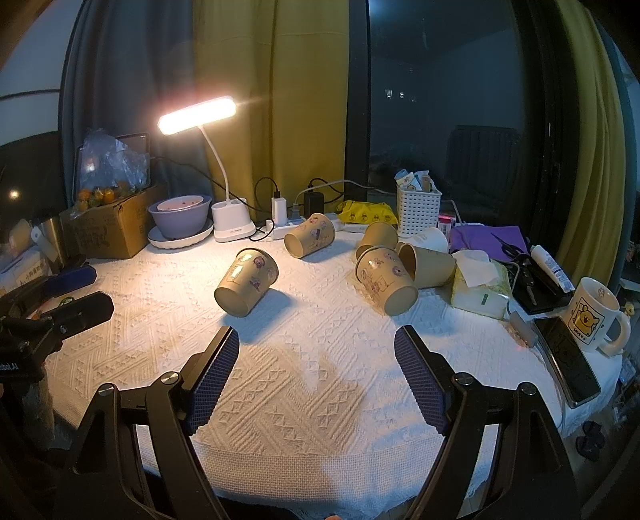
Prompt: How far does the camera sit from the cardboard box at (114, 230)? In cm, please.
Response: 40.3 cm

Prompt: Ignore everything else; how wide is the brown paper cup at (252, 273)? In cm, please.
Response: 5.9 cm

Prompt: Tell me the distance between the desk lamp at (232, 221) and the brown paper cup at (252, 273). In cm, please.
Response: 30.2 cm

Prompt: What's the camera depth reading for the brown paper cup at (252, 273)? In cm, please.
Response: 31.8 cm

